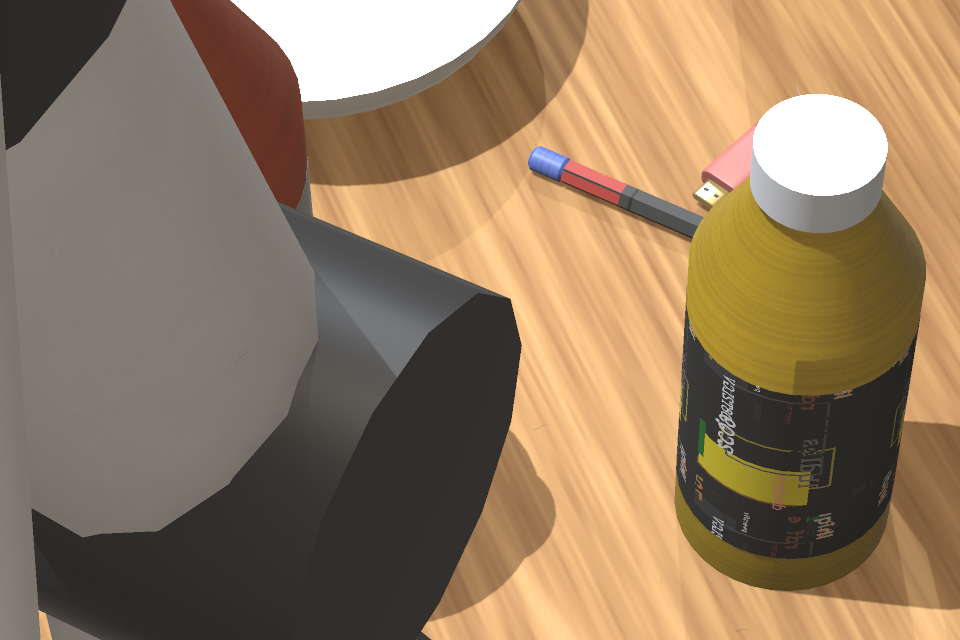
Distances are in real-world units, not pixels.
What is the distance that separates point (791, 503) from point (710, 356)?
0.166 feet

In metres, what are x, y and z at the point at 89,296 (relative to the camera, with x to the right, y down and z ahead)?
(-0.059, -0.004, 0.463)

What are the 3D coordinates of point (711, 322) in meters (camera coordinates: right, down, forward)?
(0.054, 0.001, 0.713)

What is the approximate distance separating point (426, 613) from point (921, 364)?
0.823 feet

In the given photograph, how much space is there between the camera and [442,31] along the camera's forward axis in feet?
2.929

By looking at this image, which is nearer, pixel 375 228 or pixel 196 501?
pixel 196 501

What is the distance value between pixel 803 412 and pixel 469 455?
14.3 cm

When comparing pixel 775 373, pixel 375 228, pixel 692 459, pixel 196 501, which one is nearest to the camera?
pixel 196 501

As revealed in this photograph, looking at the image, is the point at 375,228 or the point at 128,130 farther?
the point at 375,228

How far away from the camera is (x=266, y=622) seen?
21.48 inches

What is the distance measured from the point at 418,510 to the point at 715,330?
0.149 meters

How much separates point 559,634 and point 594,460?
0.178ft

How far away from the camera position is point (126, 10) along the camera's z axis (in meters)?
0.431

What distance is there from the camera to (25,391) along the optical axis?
48.6 centimetres

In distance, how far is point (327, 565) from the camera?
1.801 ft

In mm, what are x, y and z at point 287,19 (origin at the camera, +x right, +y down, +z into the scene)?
(-56, -88, 900)

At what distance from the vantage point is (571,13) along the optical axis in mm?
905

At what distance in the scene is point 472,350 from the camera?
577mm

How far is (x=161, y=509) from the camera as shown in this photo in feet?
1.777

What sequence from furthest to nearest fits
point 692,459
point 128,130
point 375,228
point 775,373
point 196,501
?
1. point 375,228
2. point 692,459
3. point 775,373
4. point 196,501
5. point 128,130

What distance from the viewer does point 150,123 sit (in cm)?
45.0

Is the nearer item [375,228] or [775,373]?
[775,373]

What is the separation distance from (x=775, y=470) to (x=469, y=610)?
92 mm
